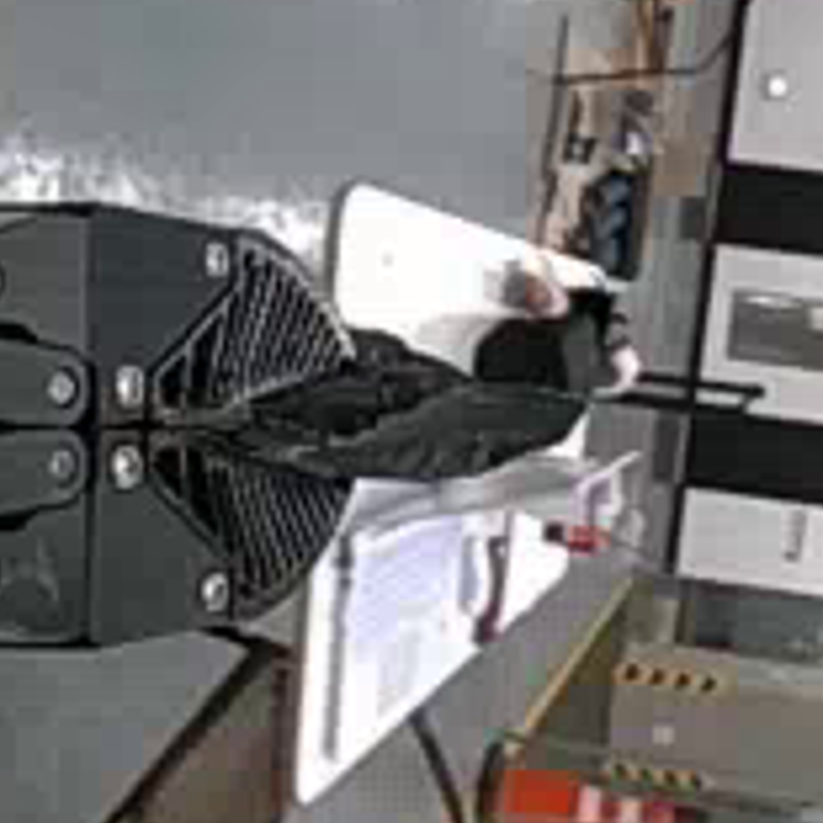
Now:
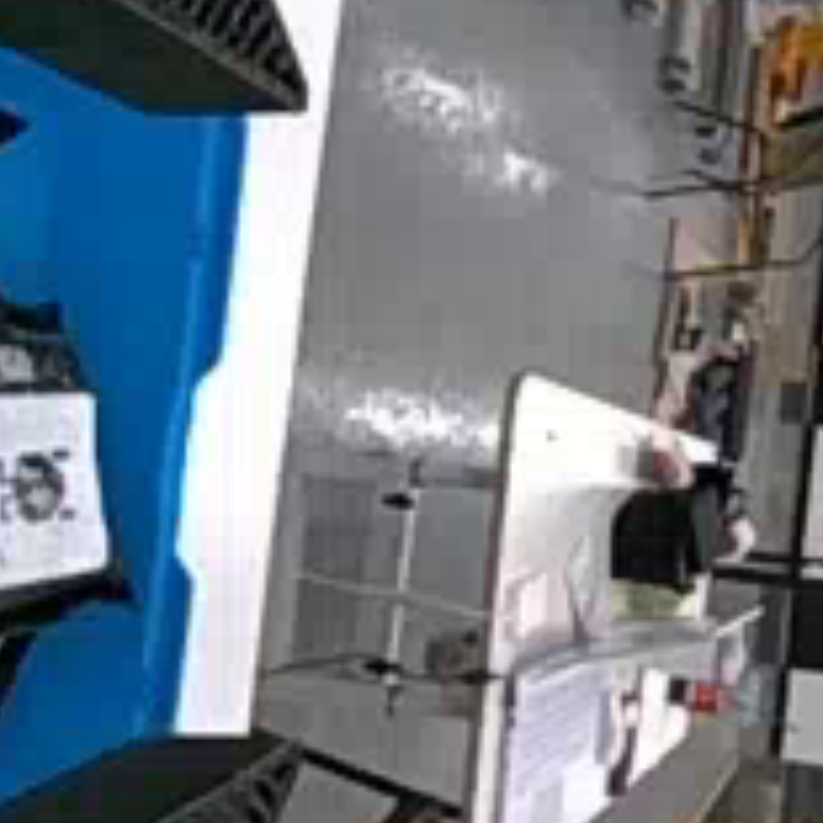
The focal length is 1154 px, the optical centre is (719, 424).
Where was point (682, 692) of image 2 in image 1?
[558, 533]
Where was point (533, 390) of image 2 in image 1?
[368, 206]
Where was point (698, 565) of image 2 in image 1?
[571, 400]
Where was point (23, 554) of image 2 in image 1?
out of view
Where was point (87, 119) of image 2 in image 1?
out of view
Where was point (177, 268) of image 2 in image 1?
out of view
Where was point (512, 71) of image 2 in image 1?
out of view
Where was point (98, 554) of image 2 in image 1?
out of view
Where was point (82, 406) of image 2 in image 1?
out of view
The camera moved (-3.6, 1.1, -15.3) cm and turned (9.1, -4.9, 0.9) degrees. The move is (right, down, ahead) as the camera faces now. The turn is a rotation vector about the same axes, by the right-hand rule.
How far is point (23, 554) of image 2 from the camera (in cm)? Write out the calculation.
In image 1: out of view, so can't triangulate
Depth ~ 40.6 cm
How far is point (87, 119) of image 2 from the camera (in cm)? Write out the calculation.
In image 1: out of view, so can't triangulate
Depth ~ 46.0 cm
